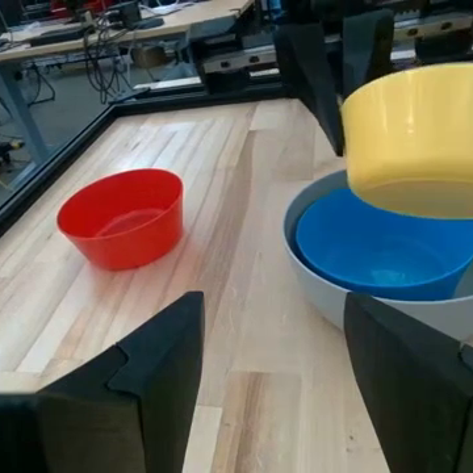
How should I move, left or right, to get my gripper in line with the light blue bowl at (388, 246)?
=> right
Along the approach direction, how far must the gripper still advance to reach the light blue bowl at (388, 246) in inches?
=> 8.5
